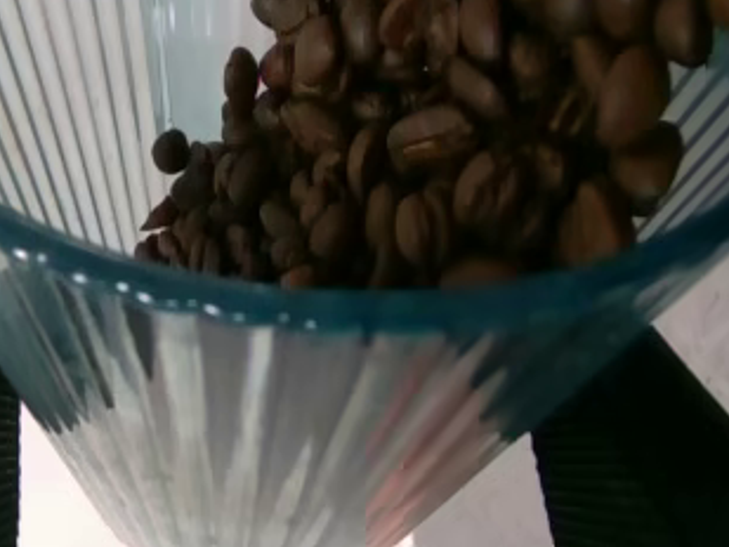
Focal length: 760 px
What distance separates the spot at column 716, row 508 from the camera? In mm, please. 81 mm
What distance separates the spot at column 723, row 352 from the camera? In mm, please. 282 mm
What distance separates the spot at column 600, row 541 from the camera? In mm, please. 93 mm
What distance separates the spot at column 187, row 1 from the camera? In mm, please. 116 mm
